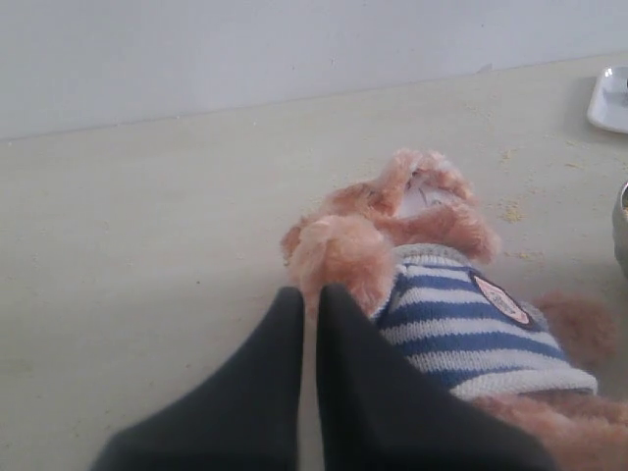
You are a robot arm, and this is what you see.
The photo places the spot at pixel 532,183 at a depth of 0.466 m.
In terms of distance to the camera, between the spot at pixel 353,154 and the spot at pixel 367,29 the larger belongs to the spot at pixel 367,29.
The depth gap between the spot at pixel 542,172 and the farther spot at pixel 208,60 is 0.150 m.
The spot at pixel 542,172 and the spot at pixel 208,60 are 0.421 m apart.
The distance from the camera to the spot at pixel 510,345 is 0.209 m.
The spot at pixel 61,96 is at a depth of 0.623 m.
